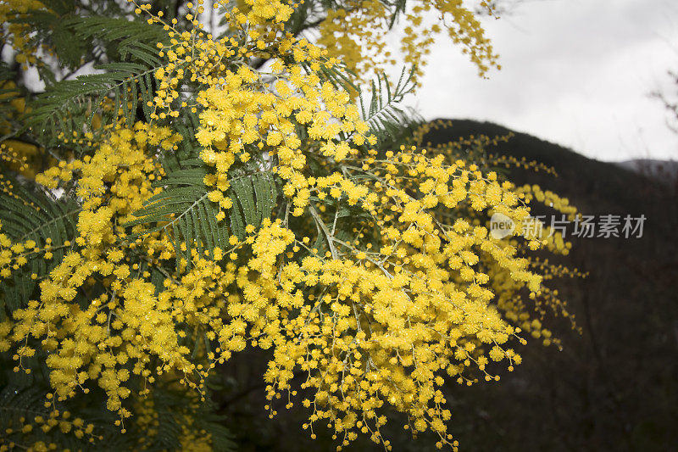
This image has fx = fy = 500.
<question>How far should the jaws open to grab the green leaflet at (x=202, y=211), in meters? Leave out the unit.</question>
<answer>0.046</answer>
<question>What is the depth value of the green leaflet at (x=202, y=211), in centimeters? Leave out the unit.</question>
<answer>25.9</answer>
